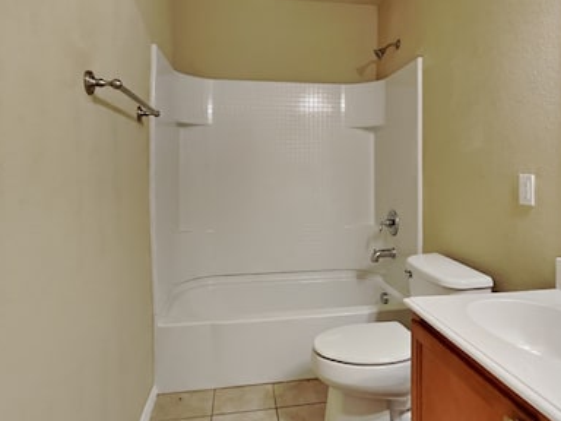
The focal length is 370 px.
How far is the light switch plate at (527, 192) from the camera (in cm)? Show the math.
Endpoints: (527, 173), (527, 206)
Real size ~ 12.3 cm
Size in the image = 206 - 173 = 33 px
Depth = focal length * real size / size in the image = 370 * 12.3 / 33 = 137.9 cm
